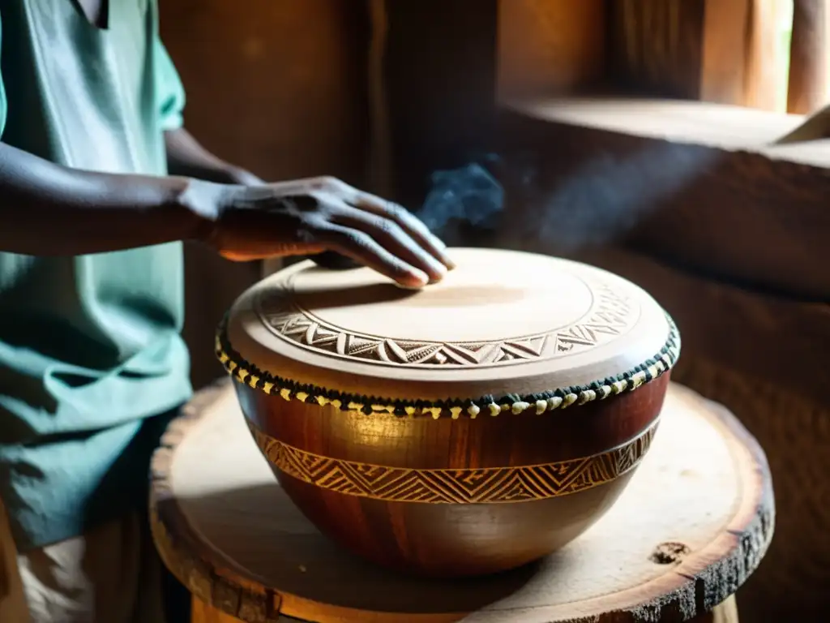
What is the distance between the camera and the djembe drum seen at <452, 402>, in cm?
106 centimetres.

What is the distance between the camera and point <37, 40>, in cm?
127 centimetres.

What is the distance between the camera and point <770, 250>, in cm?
158 centimetres.

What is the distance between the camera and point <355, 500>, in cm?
111 centimetres.

